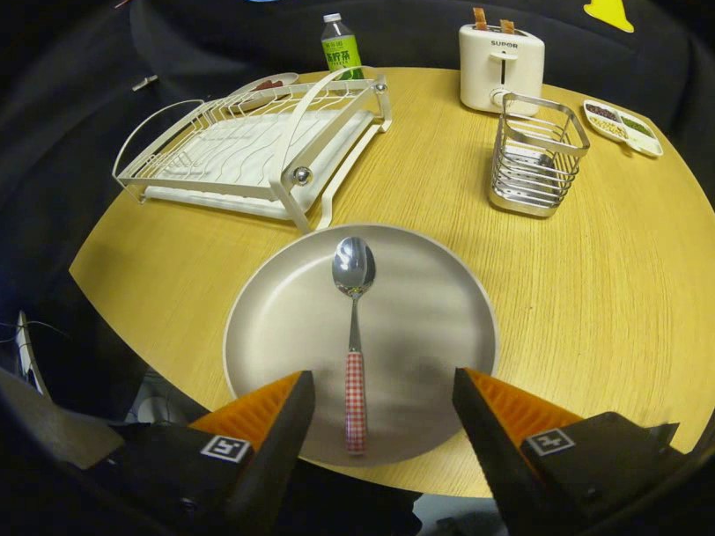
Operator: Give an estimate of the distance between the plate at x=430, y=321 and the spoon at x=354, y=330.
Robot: about 6 centimeters
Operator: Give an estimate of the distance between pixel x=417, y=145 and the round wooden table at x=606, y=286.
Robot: about 28 centimeters
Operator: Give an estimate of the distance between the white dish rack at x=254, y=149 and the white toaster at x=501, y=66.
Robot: about 38 centimeters
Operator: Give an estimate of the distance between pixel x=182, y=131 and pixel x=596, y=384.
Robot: about 93 centimeters
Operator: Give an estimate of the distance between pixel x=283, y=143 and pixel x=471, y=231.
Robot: about 18 centimeters
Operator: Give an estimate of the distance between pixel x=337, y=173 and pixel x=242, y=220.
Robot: about 13 centimeters
